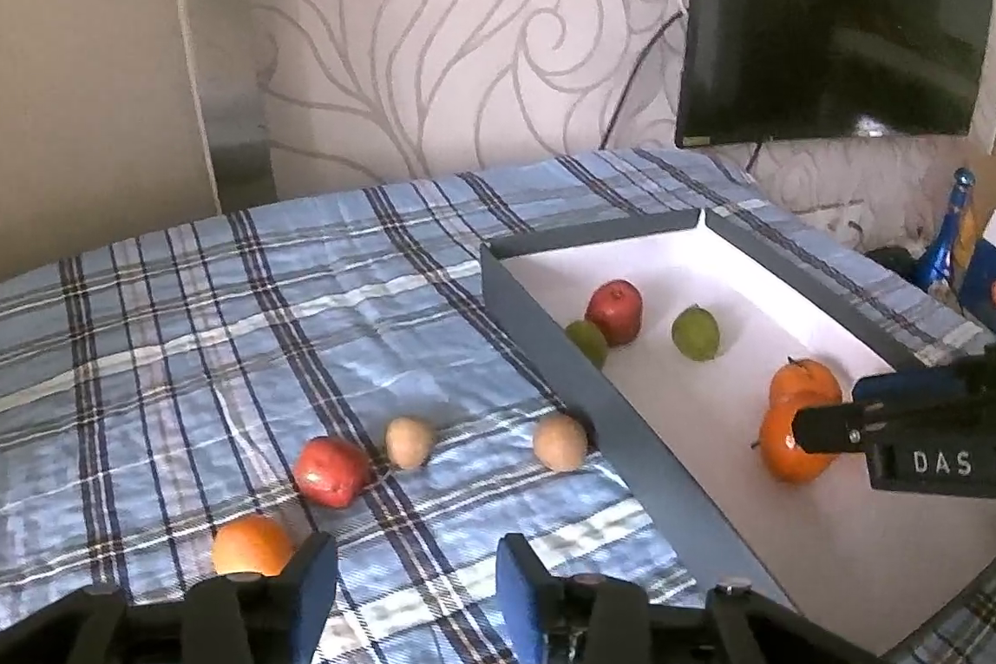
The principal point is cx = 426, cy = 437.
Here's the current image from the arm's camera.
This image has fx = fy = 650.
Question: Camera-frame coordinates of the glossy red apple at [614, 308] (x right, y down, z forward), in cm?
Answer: (10.5, -4.8, 33.5)

